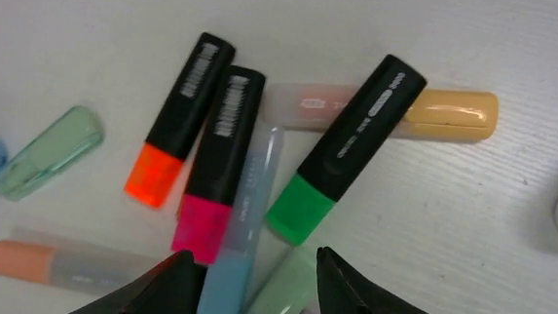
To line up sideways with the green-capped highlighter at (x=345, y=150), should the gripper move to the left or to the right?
right
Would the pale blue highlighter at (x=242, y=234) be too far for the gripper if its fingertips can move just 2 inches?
yes
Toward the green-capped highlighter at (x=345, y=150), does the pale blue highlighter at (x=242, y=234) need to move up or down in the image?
up
